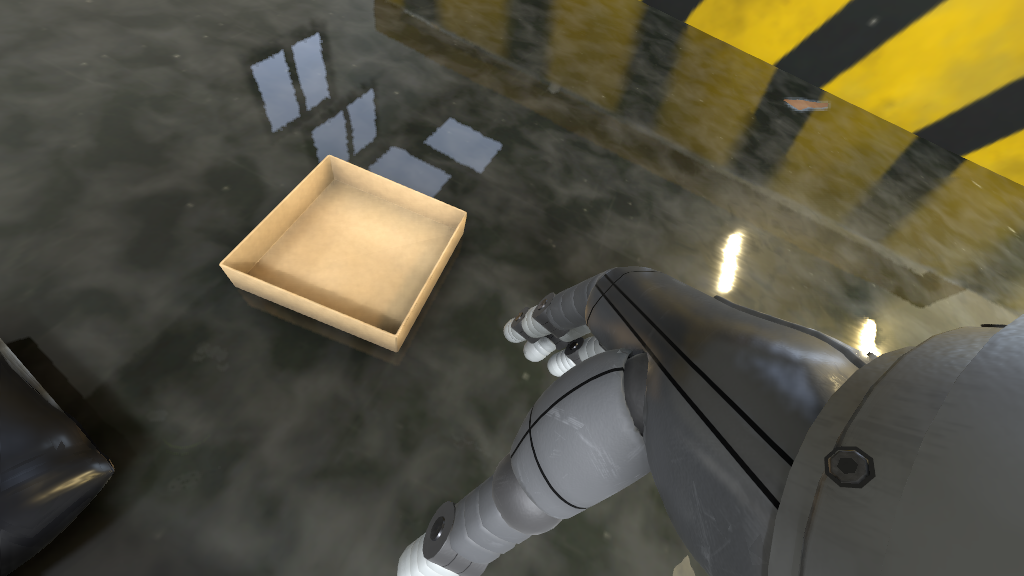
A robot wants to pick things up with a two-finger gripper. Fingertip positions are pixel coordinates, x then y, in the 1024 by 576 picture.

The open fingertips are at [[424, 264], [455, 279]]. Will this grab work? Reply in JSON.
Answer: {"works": true}

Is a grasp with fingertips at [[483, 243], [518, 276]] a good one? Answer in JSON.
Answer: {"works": false, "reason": "misses"}

